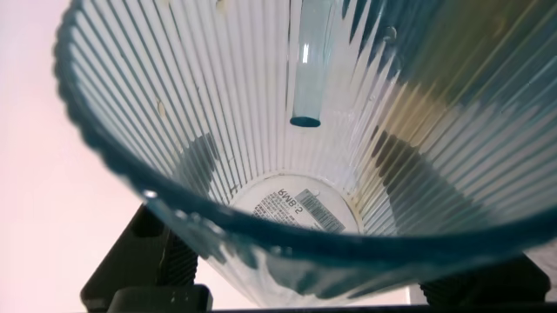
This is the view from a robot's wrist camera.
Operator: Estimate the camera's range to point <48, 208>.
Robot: 28.1 cm
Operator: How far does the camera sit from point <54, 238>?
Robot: 27.6 cm
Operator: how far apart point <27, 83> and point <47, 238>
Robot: 17.2 cm
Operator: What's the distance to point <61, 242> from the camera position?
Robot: 27.5 cm
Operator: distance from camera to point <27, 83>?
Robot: 30.7 cm
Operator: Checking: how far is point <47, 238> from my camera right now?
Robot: 27.6 cm
